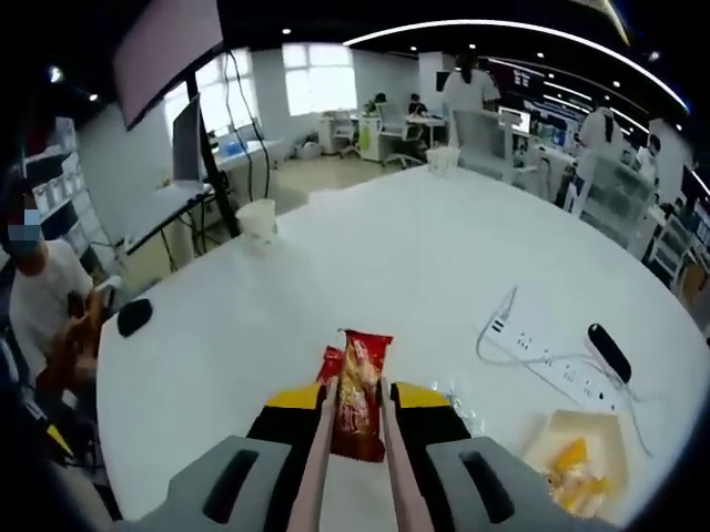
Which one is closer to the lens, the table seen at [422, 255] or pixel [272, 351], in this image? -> pixel [272, 351]
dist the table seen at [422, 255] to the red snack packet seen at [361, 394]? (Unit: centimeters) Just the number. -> 29.1
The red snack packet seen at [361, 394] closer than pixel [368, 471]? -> yes
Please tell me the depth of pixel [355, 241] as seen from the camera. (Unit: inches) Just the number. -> 16.5
